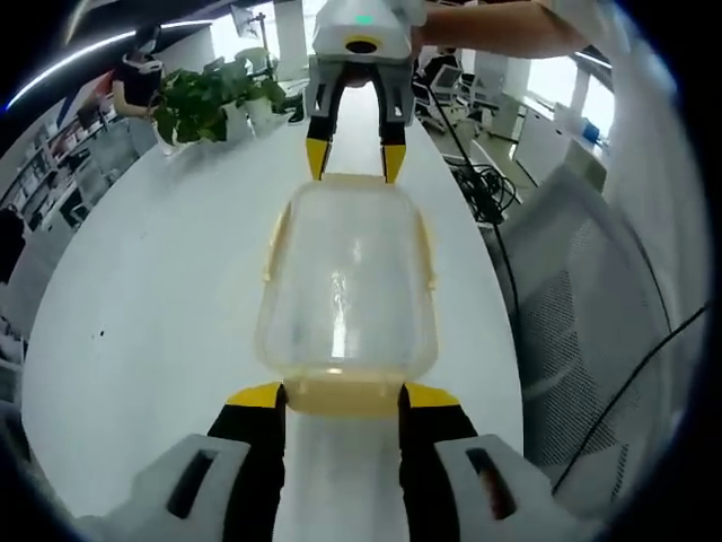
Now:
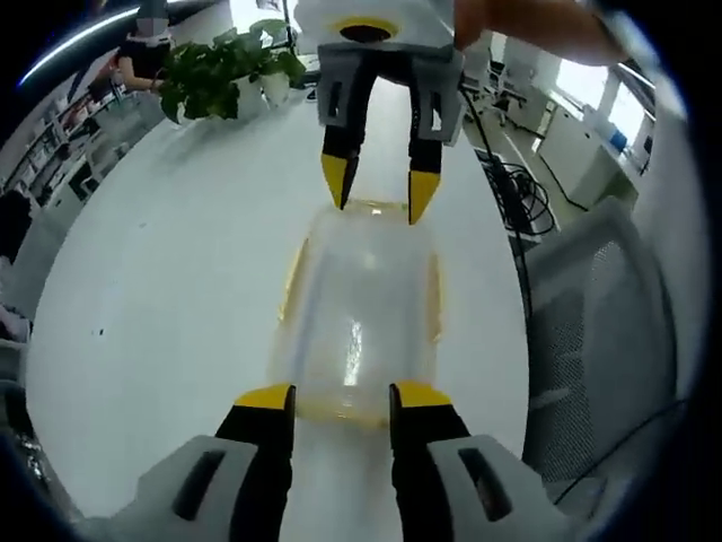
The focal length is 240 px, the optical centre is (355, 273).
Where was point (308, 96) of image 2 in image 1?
[289, 120]
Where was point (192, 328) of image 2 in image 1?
[191, 315]
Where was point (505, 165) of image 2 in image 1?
[475, 166]
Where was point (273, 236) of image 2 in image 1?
[263, 233]
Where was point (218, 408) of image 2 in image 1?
[214, 385]
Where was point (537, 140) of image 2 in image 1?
[513, 146]
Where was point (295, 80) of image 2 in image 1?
[276, 105]
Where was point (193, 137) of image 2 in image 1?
[183, 161]
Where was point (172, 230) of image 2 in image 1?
[170, 238]
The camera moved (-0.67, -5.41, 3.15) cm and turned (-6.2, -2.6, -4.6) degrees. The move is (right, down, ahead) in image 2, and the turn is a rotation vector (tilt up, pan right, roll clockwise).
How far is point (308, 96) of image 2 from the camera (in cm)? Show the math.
Match in image 1: (289, 120)
Lens distortion: too large to triangulate
Estimated depth: about 52.4 cm
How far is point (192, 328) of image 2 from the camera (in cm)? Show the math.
Match in image 1: (191, 315)
Lens distortion: too large to triangulate
Estimated depth: about 22.8 cm
